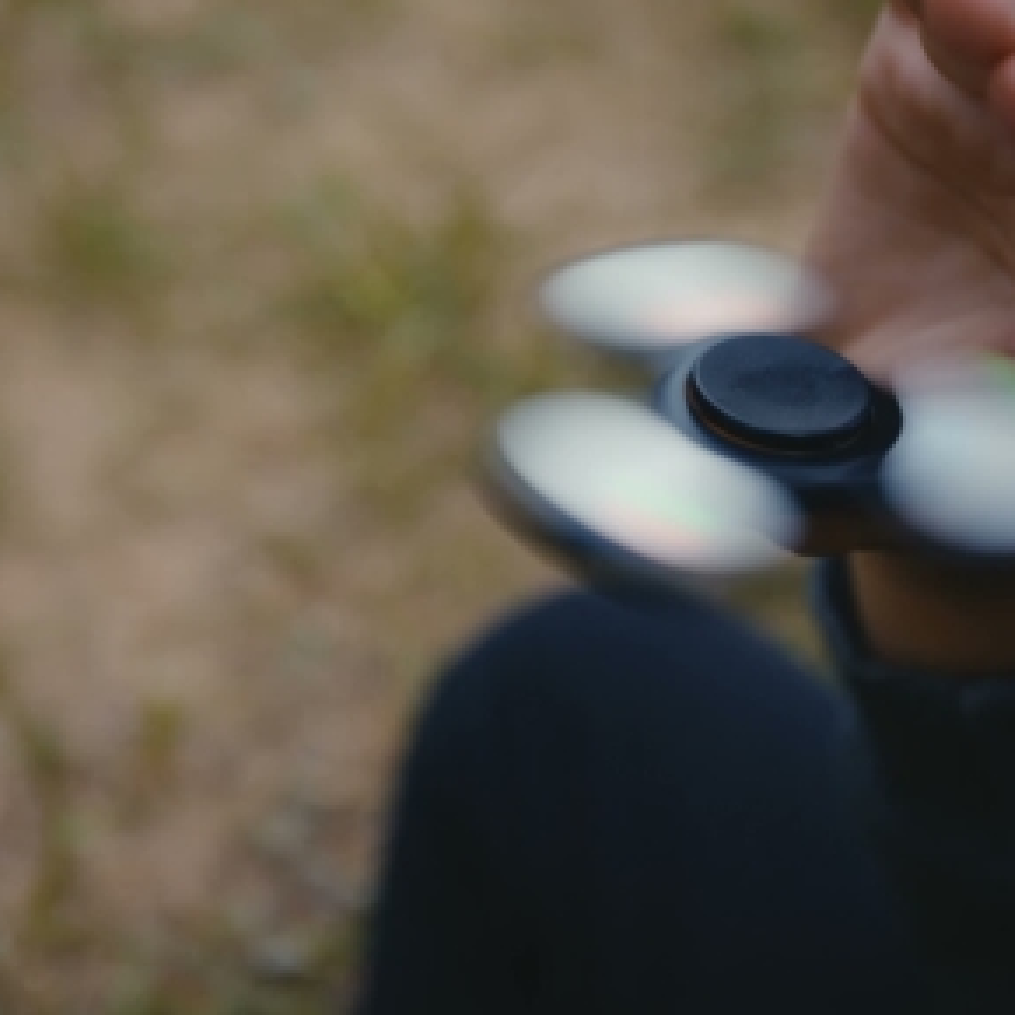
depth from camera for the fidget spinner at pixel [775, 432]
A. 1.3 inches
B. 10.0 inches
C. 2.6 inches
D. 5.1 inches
B.

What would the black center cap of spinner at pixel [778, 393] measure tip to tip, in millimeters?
23 millimeters.

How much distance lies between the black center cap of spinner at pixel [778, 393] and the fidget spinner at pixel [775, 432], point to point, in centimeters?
0.7 centimeters.

